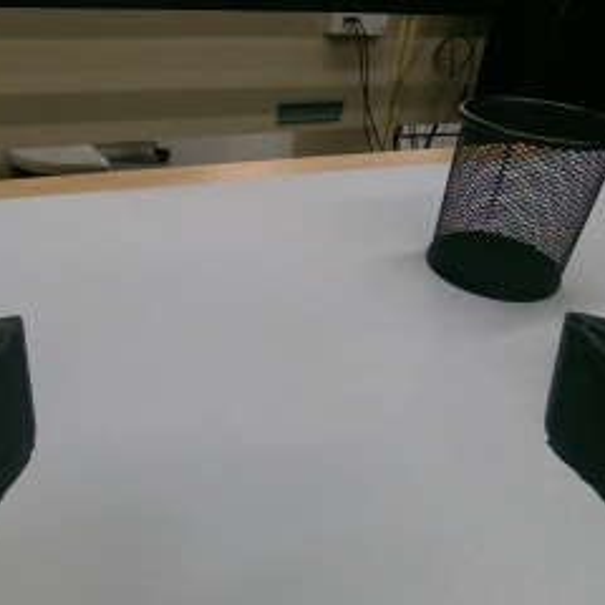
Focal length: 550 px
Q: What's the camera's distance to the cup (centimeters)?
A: 27.6
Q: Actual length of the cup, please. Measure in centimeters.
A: 12.7
